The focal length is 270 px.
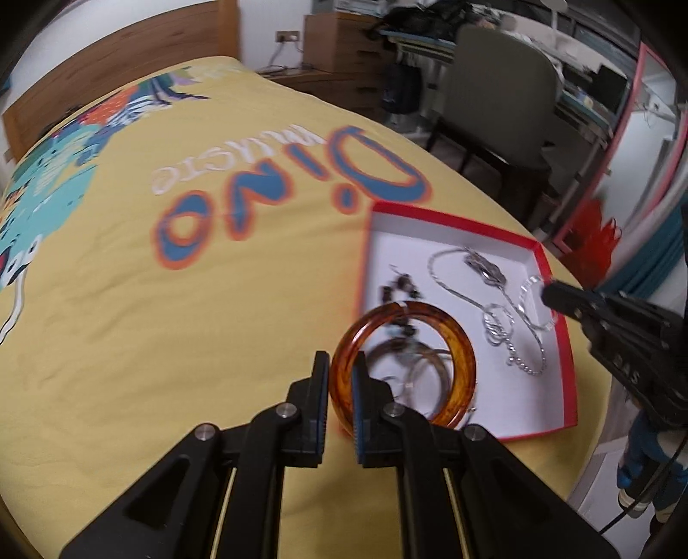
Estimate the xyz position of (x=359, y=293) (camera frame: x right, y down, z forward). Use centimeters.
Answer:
(1.4, 0.3, 19.7)

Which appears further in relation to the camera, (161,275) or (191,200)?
(191,200)

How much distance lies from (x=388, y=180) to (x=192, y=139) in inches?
15.23

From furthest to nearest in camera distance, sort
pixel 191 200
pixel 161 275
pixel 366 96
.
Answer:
pixel 366 96
pixel 191 200
pixel 161 275

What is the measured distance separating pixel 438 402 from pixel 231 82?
1131 mm

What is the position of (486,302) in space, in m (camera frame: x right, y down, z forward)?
(0.146, 0.012, 0.234)

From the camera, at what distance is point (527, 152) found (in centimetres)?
61.1

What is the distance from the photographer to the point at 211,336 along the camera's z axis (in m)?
0.19

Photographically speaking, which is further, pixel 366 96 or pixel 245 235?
pixel 366 96

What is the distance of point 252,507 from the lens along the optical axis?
41 millimetres

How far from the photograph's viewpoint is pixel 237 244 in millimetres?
245

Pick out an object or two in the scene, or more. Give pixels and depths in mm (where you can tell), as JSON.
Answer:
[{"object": "yellow dinosaur-print bedspread", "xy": [172, 279], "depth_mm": 216}, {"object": "red jewelry box", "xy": [563, 344], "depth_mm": 180}, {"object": "amber bangle", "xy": [460, 348]}, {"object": "hoop", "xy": [526, 292]}]

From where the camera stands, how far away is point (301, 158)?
13.07 inches

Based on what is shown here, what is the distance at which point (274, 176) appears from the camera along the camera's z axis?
29.9 cm

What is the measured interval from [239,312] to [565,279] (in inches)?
16.25

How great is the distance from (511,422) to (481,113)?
909 mm

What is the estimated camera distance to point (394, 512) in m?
0.13

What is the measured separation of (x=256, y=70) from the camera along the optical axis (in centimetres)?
117.1
